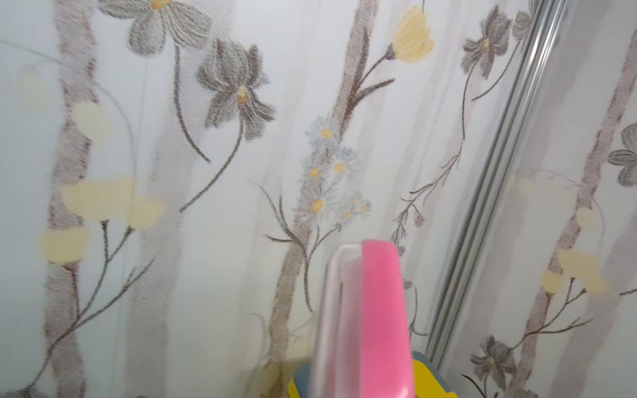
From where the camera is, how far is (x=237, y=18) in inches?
15.97

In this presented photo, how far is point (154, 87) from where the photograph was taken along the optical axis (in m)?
0.389

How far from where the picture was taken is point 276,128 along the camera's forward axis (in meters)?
0.468

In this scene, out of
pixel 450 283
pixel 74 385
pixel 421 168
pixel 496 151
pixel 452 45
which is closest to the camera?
pixel 74 385

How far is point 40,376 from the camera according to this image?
0.421 metres

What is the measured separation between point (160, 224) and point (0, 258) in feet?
0.425

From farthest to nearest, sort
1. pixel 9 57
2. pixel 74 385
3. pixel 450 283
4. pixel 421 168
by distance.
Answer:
pixel 450 283
pixel 421 168
pixel 74 385
pixel 9 57

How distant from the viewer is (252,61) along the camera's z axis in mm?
428

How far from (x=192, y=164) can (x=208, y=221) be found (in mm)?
68

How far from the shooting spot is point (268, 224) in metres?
0.505

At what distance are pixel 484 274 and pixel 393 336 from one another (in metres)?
0.732

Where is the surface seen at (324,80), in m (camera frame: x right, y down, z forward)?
(0.011, -0.140, 0.480)

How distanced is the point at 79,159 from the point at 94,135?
25mm

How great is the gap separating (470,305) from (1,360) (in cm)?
70.3

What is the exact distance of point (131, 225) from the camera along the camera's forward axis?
1.374 feet

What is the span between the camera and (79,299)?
1.367 ft

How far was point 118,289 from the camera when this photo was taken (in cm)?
43.4

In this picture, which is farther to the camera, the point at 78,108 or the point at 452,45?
the point at 452,45

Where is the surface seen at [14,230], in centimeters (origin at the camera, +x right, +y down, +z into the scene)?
(-26.6, 2.6, 37.1)

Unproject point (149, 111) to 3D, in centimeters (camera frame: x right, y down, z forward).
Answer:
(-16.2, -8.1, 39.4)

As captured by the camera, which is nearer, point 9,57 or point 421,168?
point 9,57

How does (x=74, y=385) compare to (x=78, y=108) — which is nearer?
(x=78, y=108)

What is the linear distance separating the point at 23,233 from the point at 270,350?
330mm
